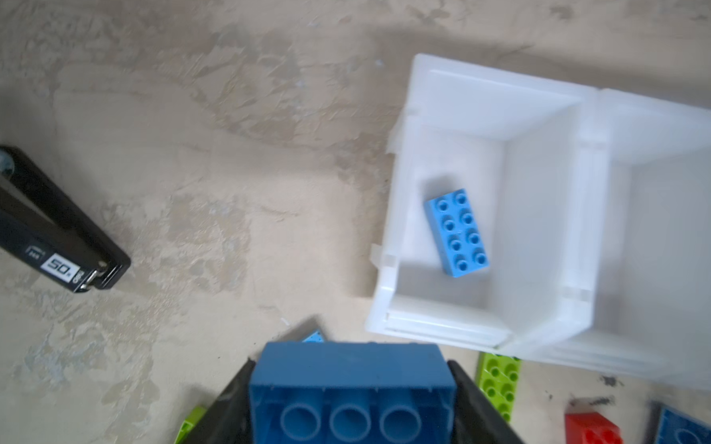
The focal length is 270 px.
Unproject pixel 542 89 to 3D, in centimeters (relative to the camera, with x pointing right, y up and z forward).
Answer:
(11.9, 7.9, 17.2)

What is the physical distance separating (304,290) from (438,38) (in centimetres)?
25.1

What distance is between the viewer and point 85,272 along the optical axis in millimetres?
197

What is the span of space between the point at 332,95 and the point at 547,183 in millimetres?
185

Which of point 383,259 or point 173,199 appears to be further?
point 173,199

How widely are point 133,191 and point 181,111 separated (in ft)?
0.26

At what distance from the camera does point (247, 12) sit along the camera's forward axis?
0.804 ft

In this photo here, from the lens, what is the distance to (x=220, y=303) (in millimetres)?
233

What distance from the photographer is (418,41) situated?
252mm

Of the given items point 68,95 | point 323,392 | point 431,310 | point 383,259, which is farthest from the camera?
point 68,95

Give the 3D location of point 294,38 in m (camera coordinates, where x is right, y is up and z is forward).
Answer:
(-0.057, 0.160, 0.246)

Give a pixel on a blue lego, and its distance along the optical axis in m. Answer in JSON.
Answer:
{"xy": [349, 403], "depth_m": 0.078}

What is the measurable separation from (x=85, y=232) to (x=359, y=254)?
0.23 meters

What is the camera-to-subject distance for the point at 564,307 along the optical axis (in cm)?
16.8

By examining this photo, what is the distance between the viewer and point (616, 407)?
24.9 cm

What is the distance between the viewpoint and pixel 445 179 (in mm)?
243

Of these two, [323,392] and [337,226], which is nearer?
[323,392]

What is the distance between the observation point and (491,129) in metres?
0.23
